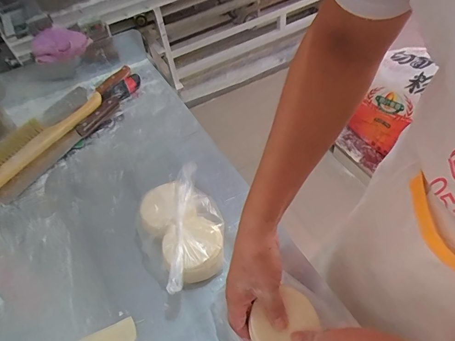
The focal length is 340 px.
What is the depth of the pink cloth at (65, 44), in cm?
79.8
